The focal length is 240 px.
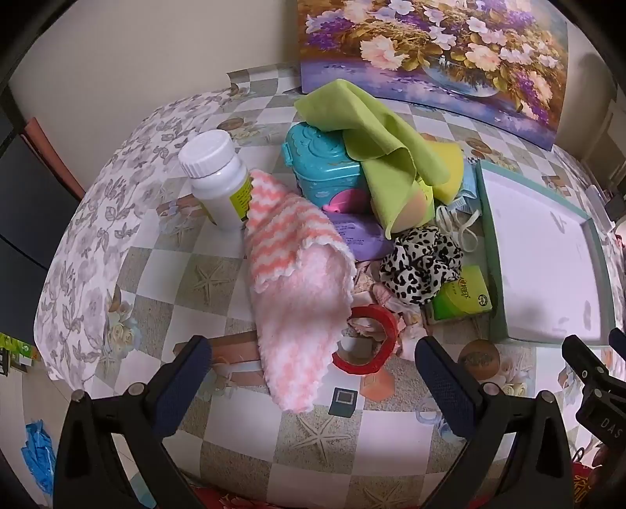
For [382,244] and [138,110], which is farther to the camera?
[138,110]

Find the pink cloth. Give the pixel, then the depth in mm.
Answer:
(297, 298), 177 mm

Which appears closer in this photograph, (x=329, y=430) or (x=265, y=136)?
(x=329, y=430)

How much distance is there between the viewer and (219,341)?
20.3 cm

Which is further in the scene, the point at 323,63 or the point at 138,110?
the point at 138,110

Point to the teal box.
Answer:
(325, 168)

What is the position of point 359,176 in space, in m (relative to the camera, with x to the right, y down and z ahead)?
(0.037, -0.072, 0.174)

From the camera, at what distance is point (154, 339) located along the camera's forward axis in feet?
0.676

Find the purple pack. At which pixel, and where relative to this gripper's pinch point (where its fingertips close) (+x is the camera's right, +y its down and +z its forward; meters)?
(360, 235), offset (0.041, -0.063, 0.066)

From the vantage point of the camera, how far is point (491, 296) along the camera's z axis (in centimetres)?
18.8

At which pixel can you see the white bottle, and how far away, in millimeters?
(217, 180), 186 millimeters

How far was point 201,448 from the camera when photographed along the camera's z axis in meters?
0.159

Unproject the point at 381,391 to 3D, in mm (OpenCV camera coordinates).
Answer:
(57, 101, 174)

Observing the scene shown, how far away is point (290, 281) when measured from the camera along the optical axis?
179mm

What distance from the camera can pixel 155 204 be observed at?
0.944ft

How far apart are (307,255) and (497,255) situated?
18.4cm

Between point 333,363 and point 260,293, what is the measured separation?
0.084 metres

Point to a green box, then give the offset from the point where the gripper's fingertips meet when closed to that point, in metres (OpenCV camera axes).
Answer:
(464, 294), offset (0.131, -0.013, 0.046)

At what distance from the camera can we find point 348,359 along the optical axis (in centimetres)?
18.8

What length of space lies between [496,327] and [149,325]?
0.349 m

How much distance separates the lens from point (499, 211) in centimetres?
23.2

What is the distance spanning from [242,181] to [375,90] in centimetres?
34.1
